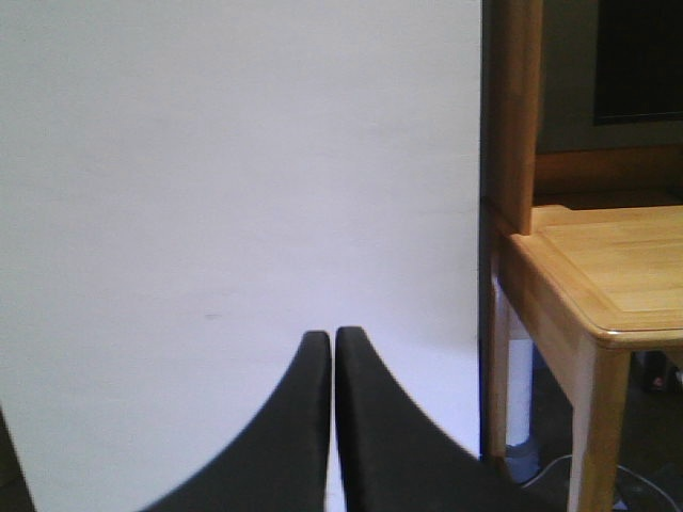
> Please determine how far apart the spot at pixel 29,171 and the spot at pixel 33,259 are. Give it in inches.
6.0
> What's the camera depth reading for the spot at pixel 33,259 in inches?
35.5
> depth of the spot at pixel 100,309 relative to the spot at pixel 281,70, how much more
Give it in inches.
5.0
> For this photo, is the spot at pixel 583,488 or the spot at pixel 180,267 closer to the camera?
spot at pixel 583,488
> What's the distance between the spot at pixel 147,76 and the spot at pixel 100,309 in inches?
15.1
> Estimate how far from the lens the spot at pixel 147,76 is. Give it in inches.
31.1
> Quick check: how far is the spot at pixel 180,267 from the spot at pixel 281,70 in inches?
13.7
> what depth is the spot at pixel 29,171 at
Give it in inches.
33.6
